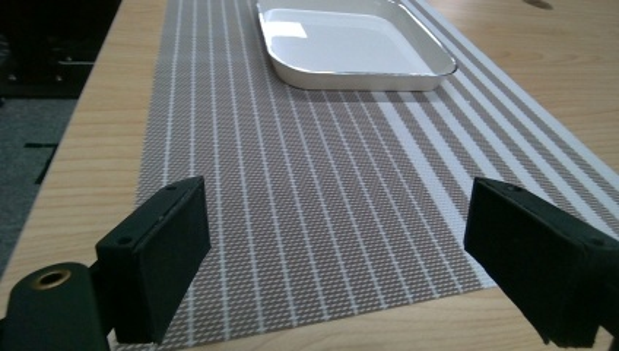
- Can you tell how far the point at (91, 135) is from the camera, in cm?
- It's 17.2cm away.
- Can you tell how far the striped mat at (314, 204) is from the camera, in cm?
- It's 16.3cm away.
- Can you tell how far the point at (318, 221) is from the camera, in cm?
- It's 15.7cm away.
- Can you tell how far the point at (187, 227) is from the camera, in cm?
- It's 7.9cm away.
